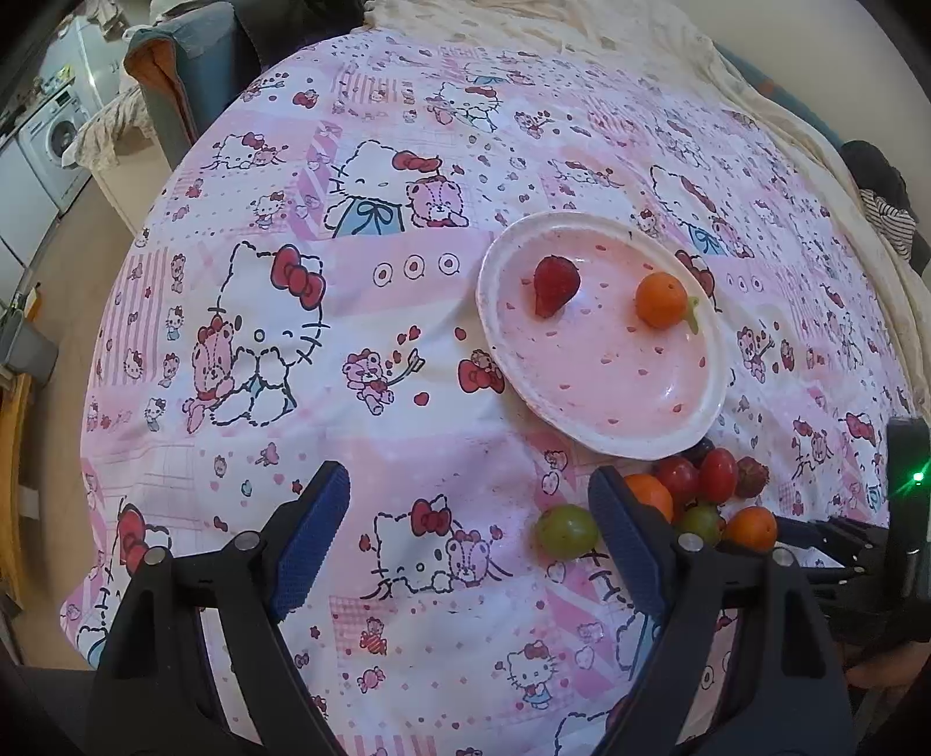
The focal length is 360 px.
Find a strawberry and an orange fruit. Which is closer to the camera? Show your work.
Strawberry: at (557, 279), depth ≈ 22.9 cm
Orange fruit: at (645, 487), depth ≈ 17.6 cm
Compare the depths: 17.6 < 22.9
Answer: orange fruit
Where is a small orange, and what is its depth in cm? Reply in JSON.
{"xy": [661, 303], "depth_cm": 23.4}
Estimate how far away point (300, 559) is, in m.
0.072
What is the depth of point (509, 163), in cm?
29.8
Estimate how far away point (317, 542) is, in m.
0.084
